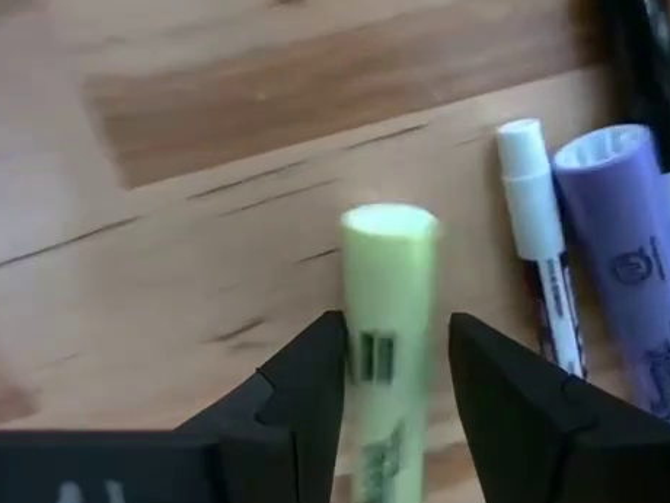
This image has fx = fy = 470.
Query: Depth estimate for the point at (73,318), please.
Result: roughly 4.2 inches
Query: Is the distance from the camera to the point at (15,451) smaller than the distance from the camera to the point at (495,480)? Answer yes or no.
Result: yes
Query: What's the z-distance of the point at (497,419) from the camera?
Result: roughly 3.0 inches
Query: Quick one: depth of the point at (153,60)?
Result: roughly 3.4 inches
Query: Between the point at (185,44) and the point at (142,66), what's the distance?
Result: roughly 0.4 inches
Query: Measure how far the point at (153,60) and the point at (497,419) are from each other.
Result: roughly 3.4 inches
